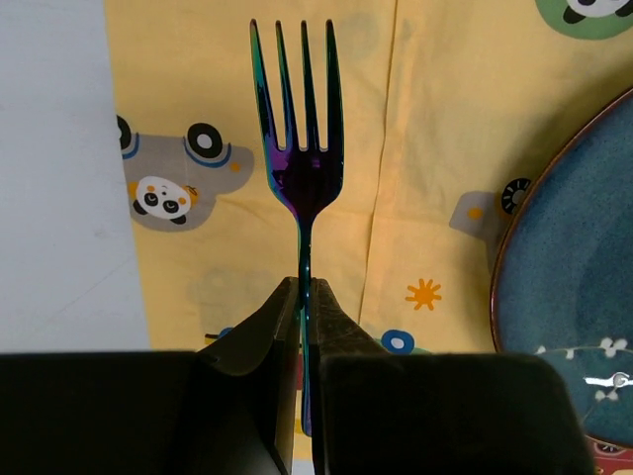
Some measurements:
which one closer to camera, pixel (269, 158) or pixel (171, 211)?
a: pixel (171, 211) b: pixel (269, 158)
Answer:
b
which one closer to camera, pixel (494, 368) or pixel (202, 120)?
a: pixel (202, 120) b: pixel (494, 368)
Answer:
b
which one closer to camera, pixel (521, 234) or pixel (10, 172)?
a: pixel (521, 234) b: pixel (10, 172)
Answer:
a
Depth estimate for pixel (390, 150), please.
a: 184 mm b: 84 mm c: 38 mm d: 17 mm
Answer:
a
How far off is pixel (202, 120) from pixel (171, 211)?
a: 52 mm b: 31 mm c: 19 mm
Answer:
a
How far apart, point to point, are pixel (521, 234) and pixel (494, 368)?
a: 657 mm b: 1333 mm c: 160 mm d: 324 mm
Answer:
c
